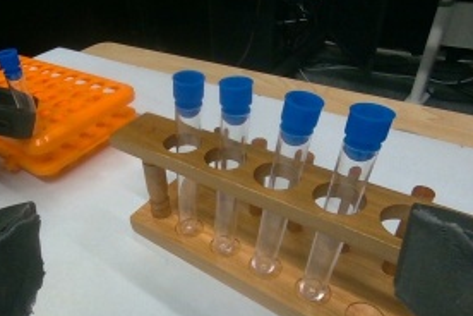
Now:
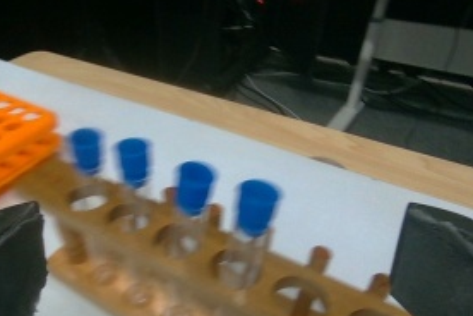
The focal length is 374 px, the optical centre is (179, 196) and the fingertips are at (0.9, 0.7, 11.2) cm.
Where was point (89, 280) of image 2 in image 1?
[176, 233]
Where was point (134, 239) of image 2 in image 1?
[233, 175]
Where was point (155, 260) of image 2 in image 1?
[255, 193]
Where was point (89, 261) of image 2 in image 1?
[175, 216]
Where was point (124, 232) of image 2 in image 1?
[222, 171]
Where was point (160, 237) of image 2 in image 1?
[257, 176]
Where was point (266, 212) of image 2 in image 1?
[381, 130]
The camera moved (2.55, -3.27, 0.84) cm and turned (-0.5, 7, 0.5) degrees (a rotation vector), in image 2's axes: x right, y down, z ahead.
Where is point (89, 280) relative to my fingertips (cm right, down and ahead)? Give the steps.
Match in image 1: (176, 233)
Lens distortion: small
With the camera's turn undone = (176, 233) rotated by (0.5, -7, -0.5) degrees = (130, 230)
Parallax in y = 230 - 280 = -50 px
Pixels from centre = 230 - 196 = 34 px
Depth = (focal length * move down - pixels from centre * move ahead) / parallax = (374 * (-3.27) - 34 * 0.84) / (-50) = (-1222.98 - 28.56) / (-50) = -1251.54 / (-50) = 25.0 cm
Right of the camera = (x - centre x) * depth / focal length = (89 - 179) * 25.0 / 374 = -6.0 cm
Down from the camera = (y - centre y) * depth / focal length = (280 - 196) * 25.0 / 374 = 5.6 cm
Offset = (right, down, depth) - fingertips = (-6.0, 5.6, 25.0) - (0.9, 0.7, 11.2) = (-6.9, 4.9, 13.8) cm
Between the fingers? no
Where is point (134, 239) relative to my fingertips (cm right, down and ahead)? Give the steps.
Match in image 1: (233, 175)
Lens distortion: small
With the camera's turn undone = (233, 175) rotated by (0.5, -7, -0.5) degrees = (187, 172)
Parallax in y = 172 - 239 = -67 px
Pixels from centre = 172 - 196 = -24 px
Depth = (focal length * move down - pixels from centre * move ahead) / parallax = (374 * (-3.27) - (-24) * 0.84) / (-67) = (-1222.98 - (-20.16)) / (-67) = -1202.82 / (-67) = 18.0 cm
Right of the camera = (x - centre x) * depth / focal length = (134 - 179) * 18.0 / 374 = -2.2 cm
Down from the camera = (y - centre y) * depth / focal length = (239 - 196) * 18.0 / 374 = 2.1 cm
Offset = (right, down, depth) - fingertips = (-2.2, 2.1, 18.0) - (0.9, 0.7, 11.2) = (-3.1, 1.4, 6.8) cm
Between the fingers? no
